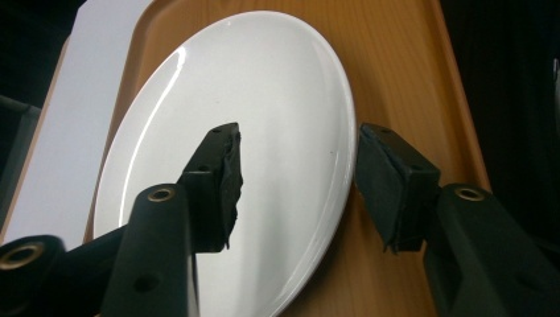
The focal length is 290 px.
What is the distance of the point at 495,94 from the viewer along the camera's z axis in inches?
4.37

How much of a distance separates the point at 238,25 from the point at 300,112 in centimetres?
8.6

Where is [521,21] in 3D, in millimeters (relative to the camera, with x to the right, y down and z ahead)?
(96, -55, 114)

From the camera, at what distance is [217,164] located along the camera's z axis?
0.272ft

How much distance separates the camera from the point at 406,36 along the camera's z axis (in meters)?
0.14

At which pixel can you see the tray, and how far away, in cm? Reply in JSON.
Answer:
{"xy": [402, 73], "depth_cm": 13.4}

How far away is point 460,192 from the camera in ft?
0.24

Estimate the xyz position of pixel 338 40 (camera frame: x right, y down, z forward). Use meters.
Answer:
(0.033, -0.067, 0.161)

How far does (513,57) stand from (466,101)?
26mm

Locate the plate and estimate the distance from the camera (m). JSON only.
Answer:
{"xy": [264, 99], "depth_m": 0.170}

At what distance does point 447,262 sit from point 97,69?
1.423ft

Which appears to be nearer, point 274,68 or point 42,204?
point 274,68

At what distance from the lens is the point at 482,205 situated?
6.8 centimetres

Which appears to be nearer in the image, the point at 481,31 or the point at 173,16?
the point at 481,31

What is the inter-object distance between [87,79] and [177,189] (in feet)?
1.29

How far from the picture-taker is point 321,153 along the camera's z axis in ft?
0.44

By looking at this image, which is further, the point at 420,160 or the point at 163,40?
the point at 163,40

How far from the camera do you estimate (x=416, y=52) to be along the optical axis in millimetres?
133

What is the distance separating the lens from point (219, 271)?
5.98 inches
